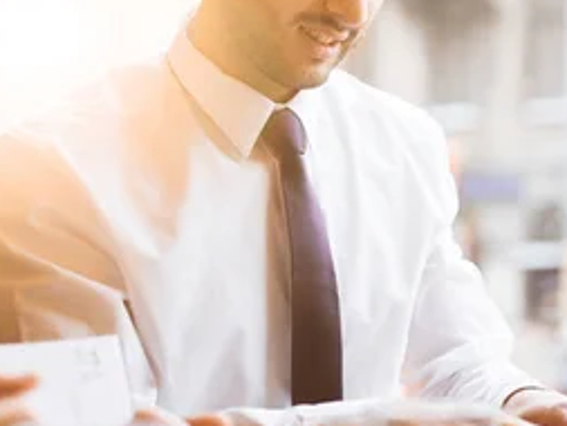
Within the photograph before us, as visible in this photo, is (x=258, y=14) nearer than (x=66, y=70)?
Yes

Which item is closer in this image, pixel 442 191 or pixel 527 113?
pixel 442 191

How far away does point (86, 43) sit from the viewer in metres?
8.36

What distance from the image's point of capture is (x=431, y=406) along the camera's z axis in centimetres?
97

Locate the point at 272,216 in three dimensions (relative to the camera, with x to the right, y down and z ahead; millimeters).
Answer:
(-12, 3, 1574)

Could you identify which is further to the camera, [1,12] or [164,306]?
[1,12]

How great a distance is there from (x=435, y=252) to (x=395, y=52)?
722 cm

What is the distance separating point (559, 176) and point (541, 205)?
0.20 m

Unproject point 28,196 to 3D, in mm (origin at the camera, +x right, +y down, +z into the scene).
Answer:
(-255, -17, 1489)

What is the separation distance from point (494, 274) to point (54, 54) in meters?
4.41

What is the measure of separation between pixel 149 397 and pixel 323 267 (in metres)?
0.22

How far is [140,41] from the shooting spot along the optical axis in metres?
8.25

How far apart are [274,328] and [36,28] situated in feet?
10.6

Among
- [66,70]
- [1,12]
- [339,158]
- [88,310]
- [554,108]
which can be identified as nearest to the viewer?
[88,310]

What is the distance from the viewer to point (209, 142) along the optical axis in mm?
1586

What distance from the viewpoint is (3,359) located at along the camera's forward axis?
102 centimetres

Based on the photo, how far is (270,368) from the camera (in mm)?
1568

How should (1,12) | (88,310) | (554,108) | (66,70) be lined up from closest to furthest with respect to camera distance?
(88,310) < (1,12) < (66,70) < (554,108)

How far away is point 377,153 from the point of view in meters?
1.72

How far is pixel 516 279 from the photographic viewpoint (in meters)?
8.52

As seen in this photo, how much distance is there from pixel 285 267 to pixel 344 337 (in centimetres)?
11

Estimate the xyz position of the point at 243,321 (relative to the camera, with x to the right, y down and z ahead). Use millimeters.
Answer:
(-42, 113, 1549)

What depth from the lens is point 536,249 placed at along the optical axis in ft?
28.0
